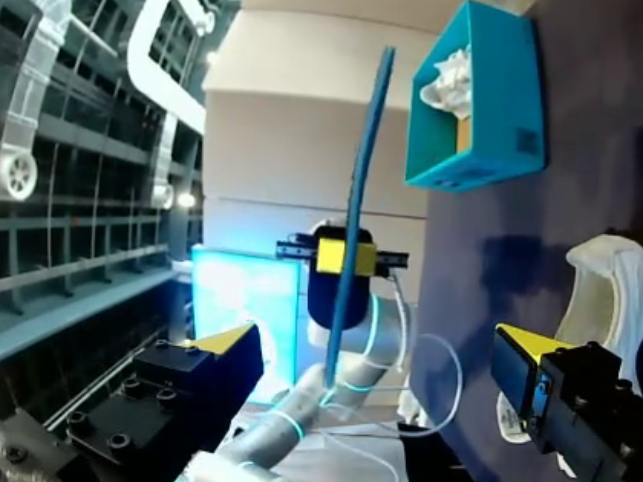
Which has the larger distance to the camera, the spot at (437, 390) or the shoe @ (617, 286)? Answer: spot at (437, 390)
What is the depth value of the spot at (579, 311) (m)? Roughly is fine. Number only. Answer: 0.25
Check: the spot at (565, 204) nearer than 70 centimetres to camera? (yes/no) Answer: yes
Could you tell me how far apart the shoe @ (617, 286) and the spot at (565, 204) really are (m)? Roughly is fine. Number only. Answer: 0.22
